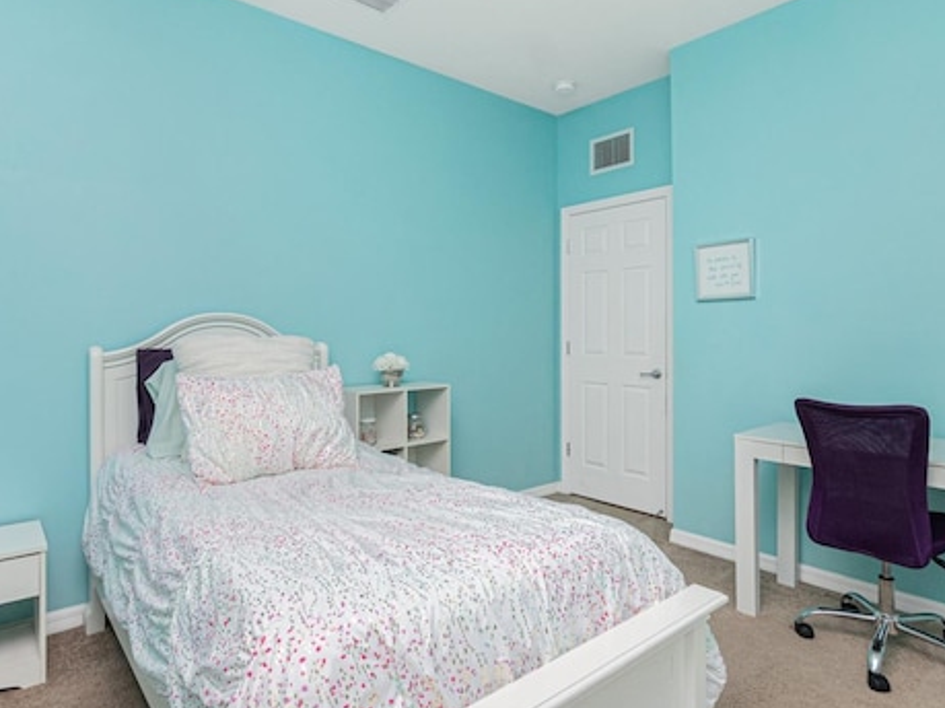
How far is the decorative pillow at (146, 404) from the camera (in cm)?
255.3
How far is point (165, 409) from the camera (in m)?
2.379
